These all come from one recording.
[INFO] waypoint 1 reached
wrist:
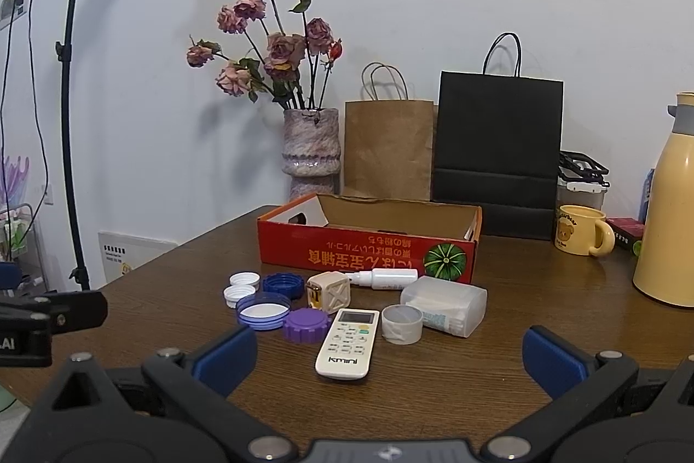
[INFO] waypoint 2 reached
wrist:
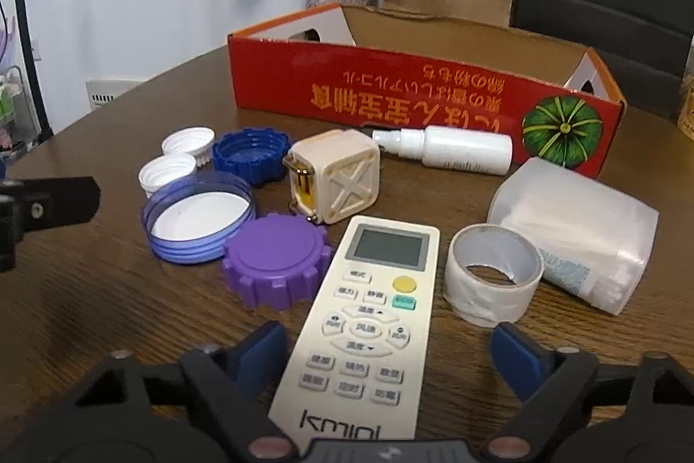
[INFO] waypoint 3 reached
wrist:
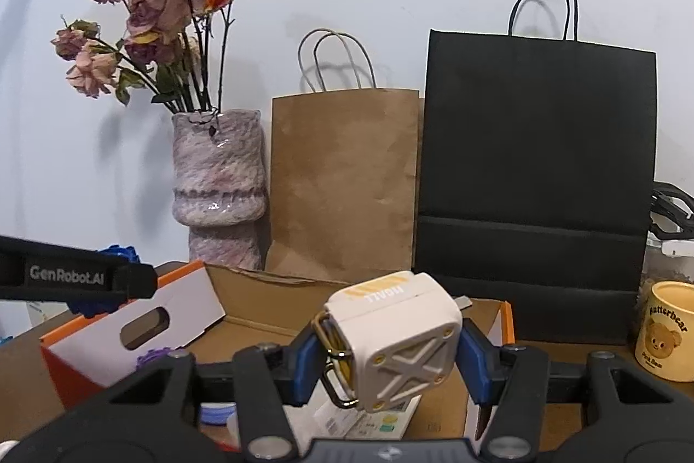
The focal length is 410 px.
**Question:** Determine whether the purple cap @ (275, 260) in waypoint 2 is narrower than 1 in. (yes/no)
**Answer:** no

